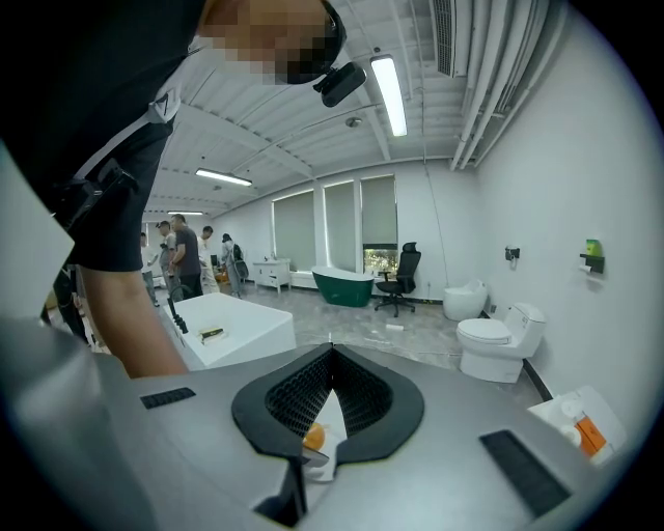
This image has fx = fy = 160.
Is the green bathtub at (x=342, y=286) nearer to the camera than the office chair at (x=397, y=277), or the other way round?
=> the office chair
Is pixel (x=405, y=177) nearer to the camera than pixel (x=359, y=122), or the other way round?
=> pixel (x=359, y=122)
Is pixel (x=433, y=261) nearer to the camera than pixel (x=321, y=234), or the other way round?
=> pixel (x=433, y=261)
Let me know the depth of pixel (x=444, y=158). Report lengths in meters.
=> about 2.21 m
